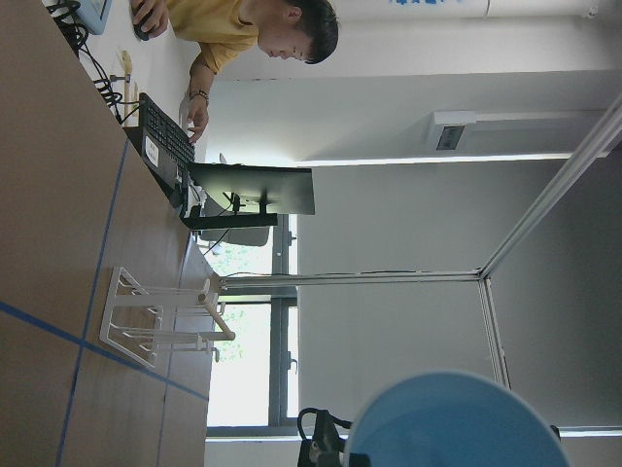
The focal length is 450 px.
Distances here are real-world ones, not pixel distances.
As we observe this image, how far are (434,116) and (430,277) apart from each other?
4.665 ft

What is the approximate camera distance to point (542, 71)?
2359 mm

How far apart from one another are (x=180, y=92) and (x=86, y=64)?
2.105 ft

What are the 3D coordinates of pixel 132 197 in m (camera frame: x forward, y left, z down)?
(0.890, 0.352, -0.075)

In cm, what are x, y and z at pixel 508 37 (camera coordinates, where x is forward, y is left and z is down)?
(241.6, -105.7, -106.4)

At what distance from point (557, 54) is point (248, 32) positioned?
1720 mm

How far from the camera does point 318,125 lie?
9.047 ft

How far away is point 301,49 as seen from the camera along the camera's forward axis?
158.6 centimetres

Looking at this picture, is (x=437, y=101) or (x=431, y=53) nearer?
(x=431, y=53)

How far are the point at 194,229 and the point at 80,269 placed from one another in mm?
689

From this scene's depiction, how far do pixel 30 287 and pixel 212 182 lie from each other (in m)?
0.72

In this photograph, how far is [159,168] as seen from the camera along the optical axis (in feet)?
3.76

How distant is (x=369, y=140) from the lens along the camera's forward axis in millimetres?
2891

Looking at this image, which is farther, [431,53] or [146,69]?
[431,53]

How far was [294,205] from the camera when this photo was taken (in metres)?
1.43

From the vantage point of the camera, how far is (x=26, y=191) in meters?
0.57

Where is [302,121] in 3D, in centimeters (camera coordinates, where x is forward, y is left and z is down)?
(271.0, 5.3, -68.9)

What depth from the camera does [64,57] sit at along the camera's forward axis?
661mm

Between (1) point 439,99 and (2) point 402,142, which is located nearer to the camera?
(1) point 439,99

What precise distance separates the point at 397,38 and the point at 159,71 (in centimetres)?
153.3

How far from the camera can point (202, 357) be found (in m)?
1.36

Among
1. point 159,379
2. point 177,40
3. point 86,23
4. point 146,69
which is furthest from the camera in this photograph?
point 177,40

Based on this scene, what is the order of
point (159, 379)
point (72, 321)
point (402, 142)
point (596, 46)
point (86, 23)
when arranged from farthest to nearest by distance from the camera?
point (402, 142) → point (596, 46) → point (159, 379) → point (86, 23) → point (72, 321)
